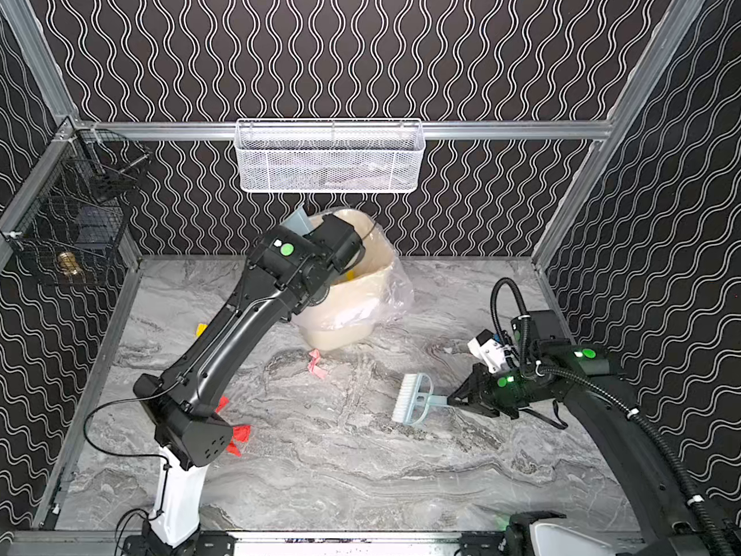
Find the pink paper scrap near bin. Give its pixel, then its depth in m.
(318, 371), 0.985 m
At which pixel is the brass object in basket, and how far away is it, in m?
(68, 263), 0.834 m
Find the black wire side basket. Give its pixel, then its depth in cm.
(73, 228), 94.3 cm
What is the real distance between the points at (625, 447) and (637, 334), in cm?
52.8
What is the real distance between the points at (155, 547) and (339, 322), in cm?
50.3
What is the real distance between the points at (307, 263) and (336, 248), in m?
0.10
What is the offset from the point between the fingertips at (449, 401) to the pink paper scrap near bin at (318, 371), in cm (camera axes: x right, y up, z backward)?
-23.6, 2.0, -21.4
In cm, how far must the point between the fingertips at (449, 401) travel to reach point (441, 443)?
17.3
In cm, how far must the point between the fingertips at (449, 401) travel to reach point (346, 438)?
24.5
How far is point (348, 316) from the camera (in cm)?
88.1
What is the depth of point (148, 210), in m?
1.15
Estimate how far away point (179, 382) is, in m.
0.48
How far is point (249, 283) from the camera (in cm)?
50.0
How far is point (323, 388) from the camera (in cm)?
97.6
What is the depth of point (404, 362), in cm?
101.9
